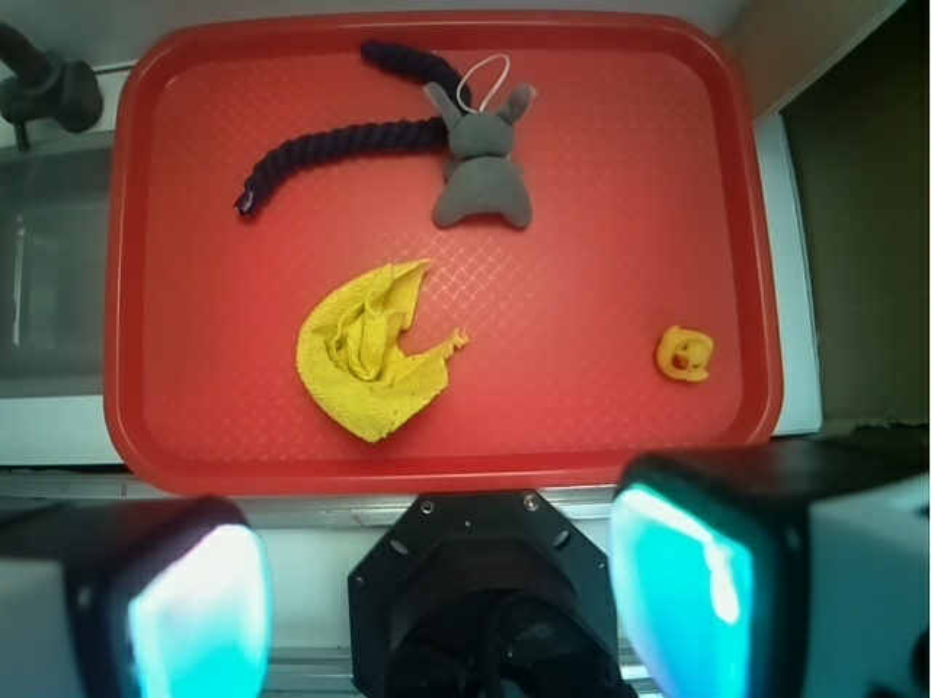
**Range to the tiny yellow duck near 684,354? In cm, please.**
29.4 centimetres

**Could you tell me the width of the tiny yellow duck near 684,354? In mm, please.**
33 millimetres

